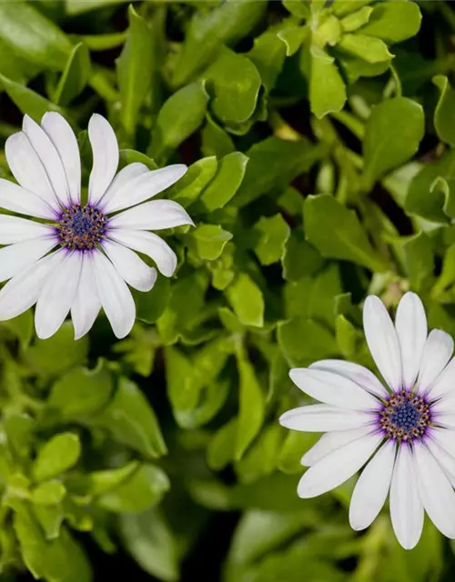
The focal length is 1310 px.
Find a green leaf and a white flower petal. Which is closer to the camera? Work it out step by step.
Green leaf: at (135, 69), depth ~ 36.2 cm
White flower petal: at (406, 500), depth ~ 32.6 cm
Comparison: 32.6 < 36.2
Closer: white flower petal
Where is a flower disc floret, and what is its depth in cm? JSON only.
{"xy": [405, 416], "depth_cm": 33.6}
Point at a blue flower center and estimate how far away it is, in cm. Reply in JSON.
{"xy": [81, 227], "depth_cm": 32.3}
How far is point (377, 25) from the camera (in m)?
0.362
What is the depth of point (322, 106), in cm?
35.9
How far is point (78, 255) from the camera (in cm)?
32.3
